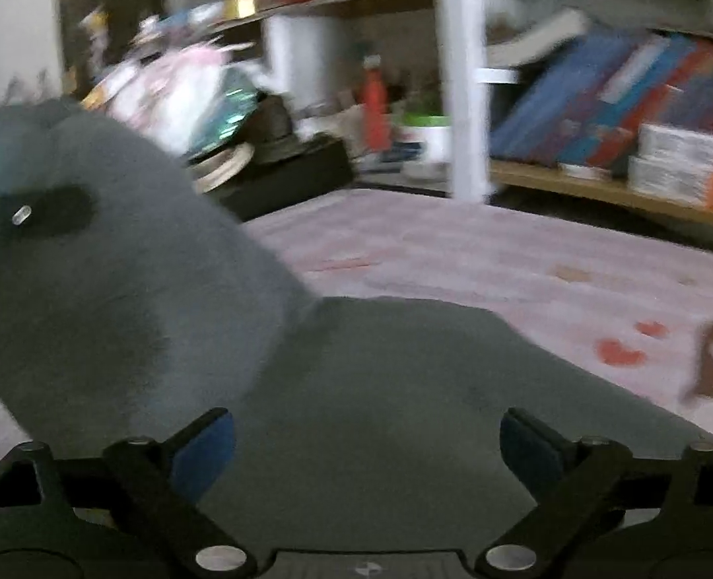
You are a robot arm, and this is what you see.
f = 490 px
Which object has the greater depth, the sheet near (515, 255) or the spot at pixel (133, 49)?
=> The spot at pixel (133, 49)
Camera distance of the spot at pixel (628, 72)? (in centimetres)
=> Approx. 49.5cm
distance from the spot at pixel (628, 72) to the sheet near (515, 255)? (in centimetres)
=> Approx. 30.0cm
depth of the spot at pixel (525, 4)
(in centimetres)
=> Approx. 69.4cm
Tell me the distance from the viewpoint to the spot at pixel (143, 475). (in centimetres)
=> Approx. 7.4cm
Which is at a greater distance from the camera, the spot at pixel (146, 572) or the spot at pixel (53, 66)?
=> The spot at pixel (53, 66)
Let me know the depth of the spot at pixel (531, 201). (in centimetres)
=> Approx. 63.0cm
Measure the spot at pixel (133, 49) to the spot at pixel (146, 572), straight line. (in centimetres)
=> Approx. 137.3cm
